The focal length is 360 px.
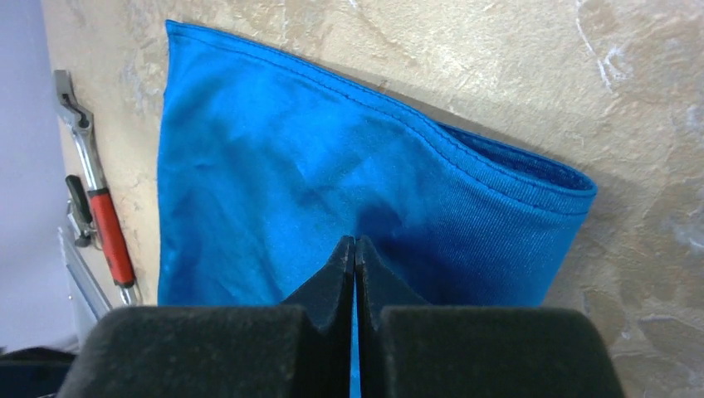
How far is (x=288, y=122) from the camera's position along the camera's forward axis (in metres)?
0.17

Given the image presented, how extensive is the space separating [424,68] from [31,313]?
2.667 feet

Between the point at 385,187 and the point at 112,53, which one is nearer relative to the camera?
the point at 385,187

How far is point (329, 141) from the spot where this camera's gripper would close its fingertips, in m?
0.04

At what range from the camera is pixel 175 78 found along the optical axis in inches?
8.36

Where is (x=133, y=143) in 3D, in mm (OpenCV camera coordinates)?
(-189, -52, 299)

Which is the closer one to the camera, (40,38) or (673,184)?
(673,184)

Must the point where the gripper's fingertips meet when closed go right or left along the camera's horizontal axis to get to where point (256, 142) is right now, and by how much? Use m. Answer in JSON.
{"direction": "left", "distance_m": 0.051}

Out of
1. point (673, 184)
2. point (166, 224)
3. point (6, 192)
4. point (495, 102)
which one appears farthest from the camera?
point (6, 192)

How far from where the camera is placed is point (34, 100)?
439mm

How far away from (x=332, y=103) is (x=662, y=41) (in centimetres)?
10.3

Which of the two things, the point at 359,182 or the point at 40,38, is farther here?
the point at 40,38

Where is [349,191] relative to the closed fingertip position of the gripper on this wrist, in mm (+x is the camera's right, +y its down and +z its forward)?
(-3, -21, 3)

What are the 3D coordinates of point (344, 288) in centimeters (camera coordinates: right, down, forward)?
(-0.3, 2.1, 8.9)

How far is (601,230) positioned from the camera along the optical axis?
0.10 m

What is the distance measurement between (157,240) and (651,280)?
0.34 metres

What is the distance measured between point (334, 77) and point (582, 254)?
106 mm

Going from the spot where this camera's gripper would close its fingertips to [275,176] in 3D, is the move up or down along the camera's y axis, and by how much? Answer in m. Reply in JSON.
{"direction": "up", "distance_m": 0.030}

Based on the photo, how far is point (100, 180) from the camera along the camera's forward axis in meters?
0.37

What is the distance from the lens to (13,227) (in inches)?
20.31

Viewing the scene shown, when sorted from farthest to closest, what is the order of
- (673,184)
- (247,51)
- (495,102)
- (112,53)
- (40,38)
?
(40,38) > (112,53) > (247,51) > (495,102) > (673,184)

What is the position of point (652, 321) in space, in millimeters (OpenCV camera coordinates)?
(80, 32, 97)

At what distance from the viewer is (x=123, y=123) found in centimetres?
30.3

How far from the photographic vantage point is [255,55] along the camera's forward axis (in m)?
0.17

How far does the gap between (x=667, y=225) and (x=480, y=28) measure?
0.07 m

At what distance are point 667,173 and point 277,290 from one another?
18.2 centimetres

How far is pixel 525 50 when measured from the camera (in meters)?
0.10
